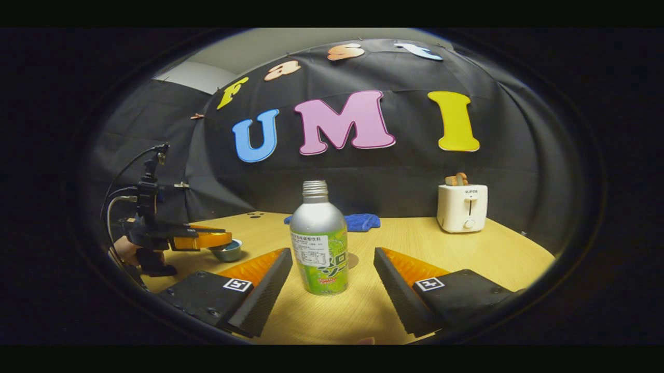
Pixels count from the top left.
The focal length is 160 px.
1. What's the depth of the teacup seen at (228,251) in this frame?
9.3 in
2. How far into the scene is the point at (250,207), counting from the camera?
29.8 in
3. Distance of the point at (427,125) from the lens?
15.3 in
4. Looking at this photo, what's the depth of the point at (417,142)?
16.7 in
